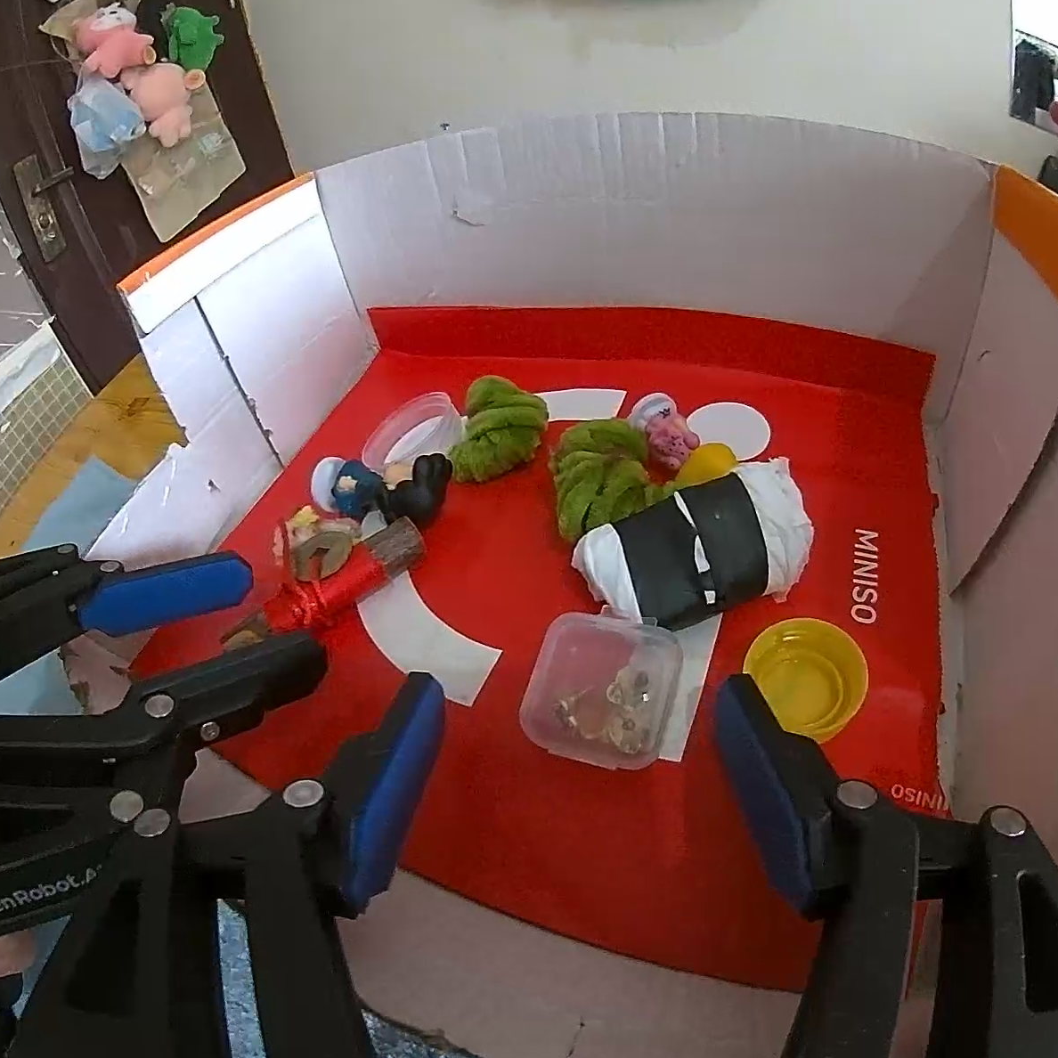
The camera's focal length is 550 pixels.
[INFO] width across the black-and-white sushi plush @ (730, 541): 0.033 m
